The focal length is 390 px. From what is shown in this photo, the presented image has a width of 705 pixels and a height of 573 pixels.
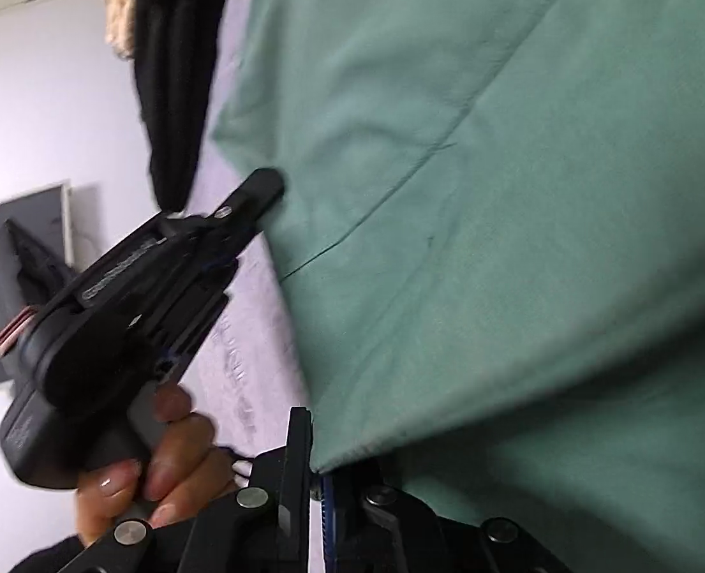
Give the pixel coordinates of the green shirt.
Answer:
(544, 172)

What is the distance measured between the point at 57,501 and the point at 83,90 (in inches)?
72.37

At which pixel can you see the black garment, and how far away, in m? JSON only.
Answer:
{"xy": [173, 44], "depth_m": 0.273}

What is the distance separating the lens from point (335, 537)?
73 millimetres

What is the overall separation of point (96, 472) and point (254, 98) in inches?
7.68

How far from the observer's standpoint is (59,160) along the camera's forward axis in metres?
1.28

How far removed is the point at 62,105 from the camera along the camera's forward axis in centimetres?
134.7

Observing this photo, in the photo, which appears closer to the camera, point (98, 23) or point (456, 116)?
point (456, 116)

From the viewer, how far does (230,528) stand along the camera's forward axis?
0.07 m

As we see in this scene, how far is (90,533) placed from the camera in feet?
0.37

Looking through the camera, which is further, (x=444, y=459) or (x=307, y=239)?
(x=307, y=239)

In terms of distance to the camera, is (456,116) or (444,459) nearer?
(456,116)

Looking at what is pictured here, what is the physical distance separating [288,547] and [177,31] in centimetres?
36.3

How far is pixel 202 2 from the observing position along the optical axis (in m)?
0.25

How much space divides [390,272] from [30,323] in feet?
0.41

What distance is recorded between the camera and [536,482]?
0.09 metres

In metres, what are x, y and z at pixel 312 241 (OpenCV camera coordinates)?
(-0.016, -0.019, 0.161)

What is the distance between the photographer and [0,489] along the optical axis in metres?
0.83

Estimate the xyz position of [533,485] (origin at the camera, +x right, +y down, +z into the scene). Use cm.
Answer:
(5.1, 5.3, 9.0)
